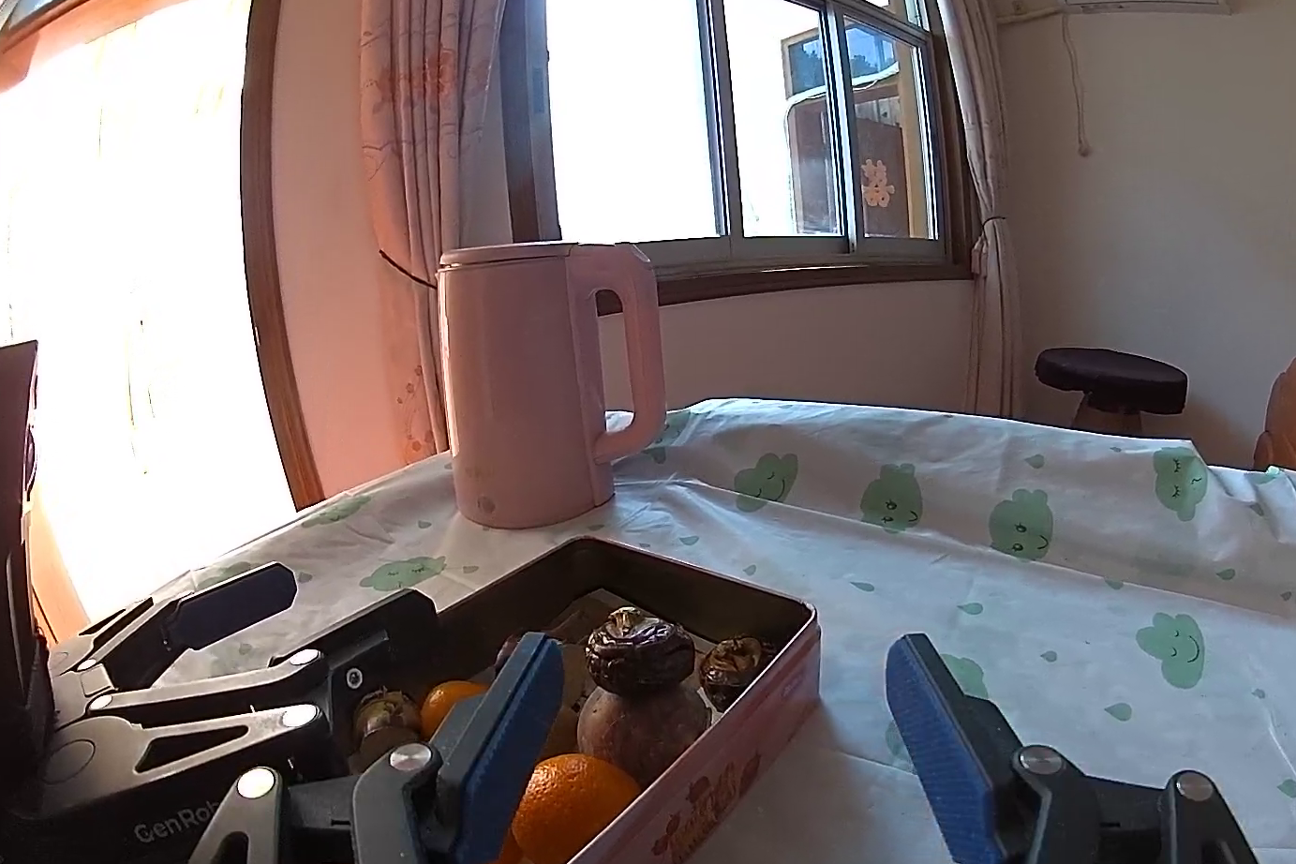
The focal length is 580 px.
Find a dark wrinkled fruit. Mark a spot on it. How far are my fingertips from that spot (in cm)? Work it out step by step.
Where the fingertips would meet: pixel (726, 649), depth: about 12.9 cm
Dark wrinkled fruit: pixel (633, 655), depth: about 18.4 cm
Ahead = object depth - fingertip depth = 18.4 - 12.9 = 5.5 cm
Right of the fingertips: about -3.0 cm
Down from the fingertips: about 1.8 cm
Straight-line distance = sqrt(ahead^2 + right^2 + down^2) = sqrt(5.5^2 + (-3.0)^2 + 1.8^2) = 6.5 cm
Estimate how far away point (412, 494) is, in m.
0.461
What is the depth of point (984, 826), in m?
0.063
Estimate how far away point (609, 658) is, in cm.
18.5
